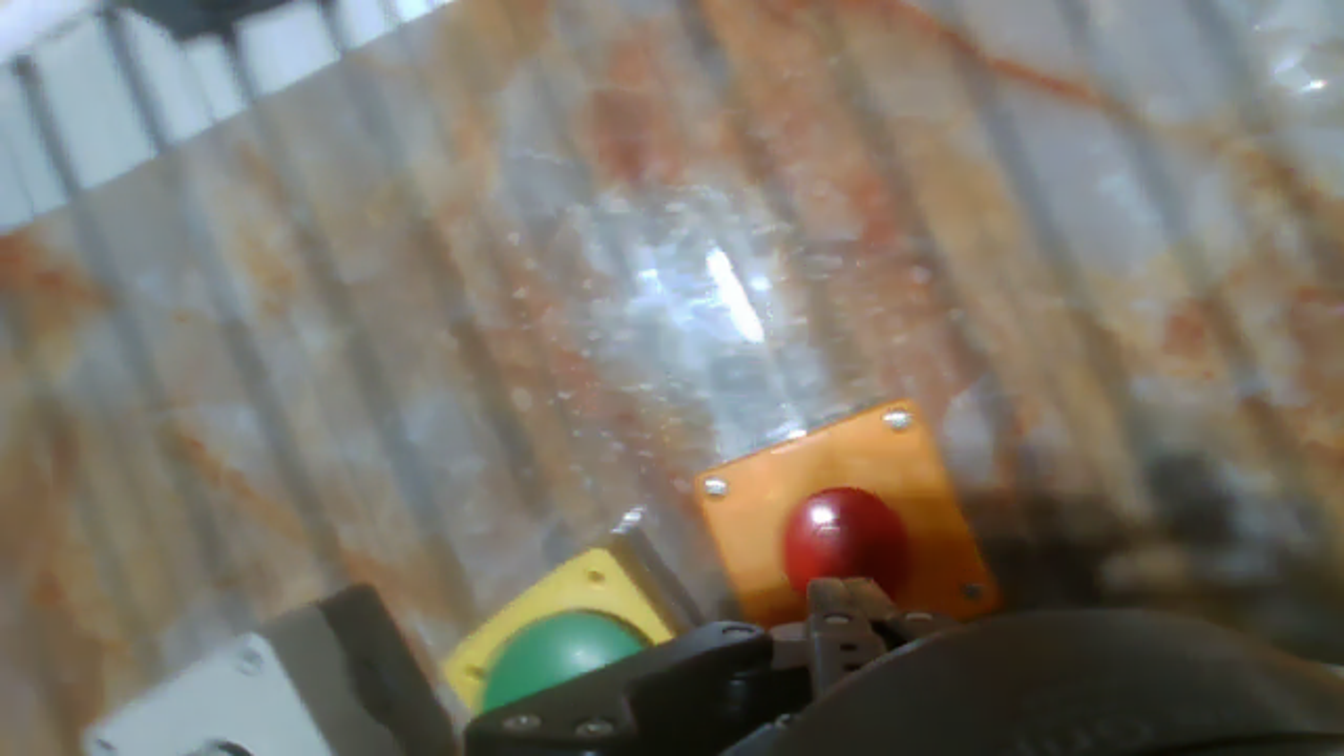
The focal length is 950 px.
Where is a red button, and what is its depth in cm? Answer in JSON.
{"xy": [847, 542], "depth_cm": 28.7}
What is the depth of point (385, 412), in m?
0.390
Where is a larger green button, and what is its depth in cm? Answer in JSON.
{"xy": [576, 641], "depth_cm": 29.5}
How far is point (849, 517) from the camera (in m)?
0.288
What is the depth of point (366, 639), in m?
0.362
